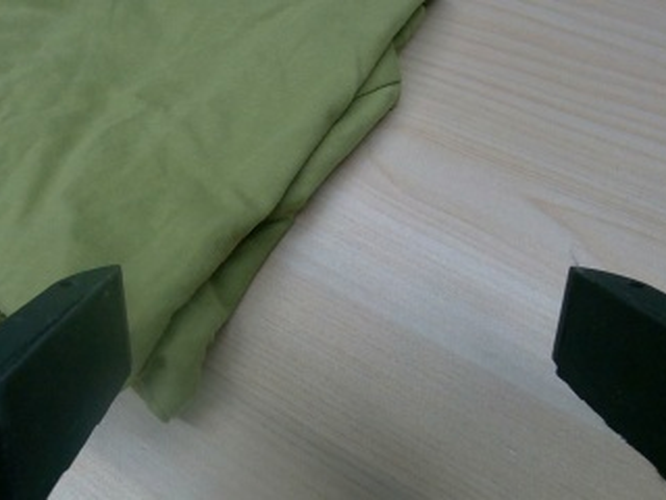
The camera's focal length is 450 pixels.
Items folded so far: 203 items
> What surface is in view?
a pale wood-grain surface
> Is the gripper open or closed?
open
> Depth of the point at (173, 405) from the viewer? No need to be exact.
From the viewpoint of this photo, the point at (173, 405) is 12 centimeters away.
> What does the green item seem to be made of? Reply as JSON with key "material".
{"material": "fabric"}
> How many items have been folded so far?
203 items
